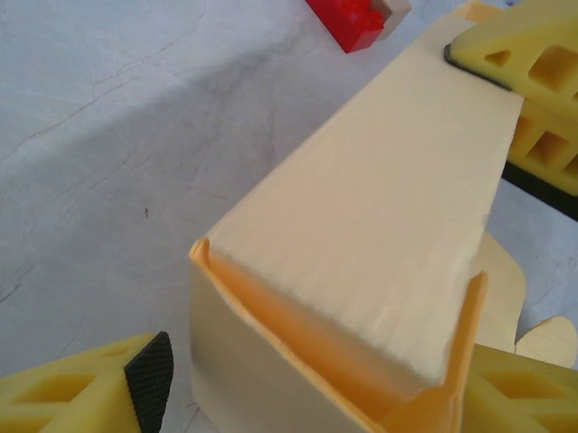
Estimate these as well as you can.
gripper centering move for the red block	right 4.7 centimetres, then up 8.9 centimetres
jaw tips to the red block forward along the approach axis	22.1 centimetres
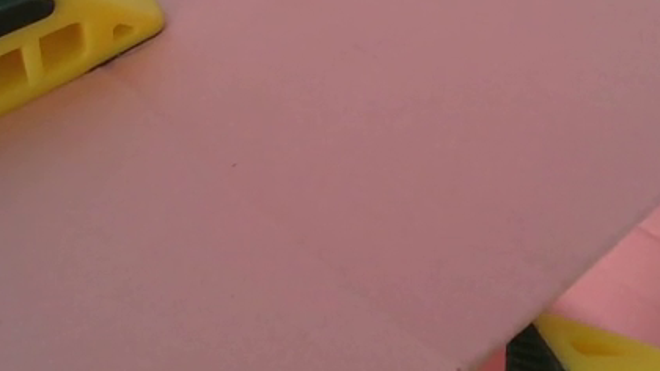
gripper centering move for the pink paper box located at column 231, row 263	left 1.7 centimetres, then up 2.1 centimetres
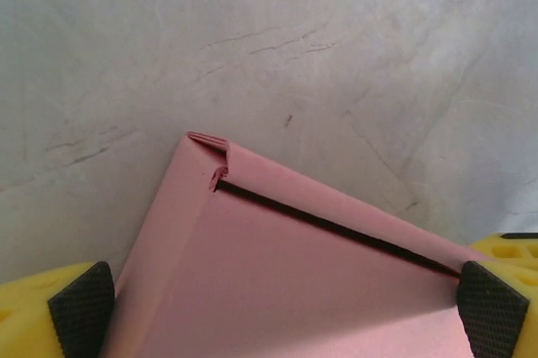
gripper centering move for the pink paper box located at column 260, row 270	left 0.5 centimetres, then up 1.4 centimetres
